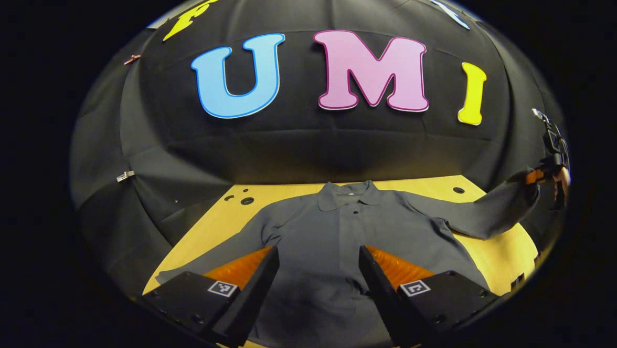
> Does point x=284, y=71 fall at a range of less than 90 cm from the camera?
yep
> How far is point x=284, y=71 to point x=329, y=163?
Roughly 0.381 m.
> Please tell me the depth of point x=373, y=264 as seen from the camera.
0.109 m, roughly.
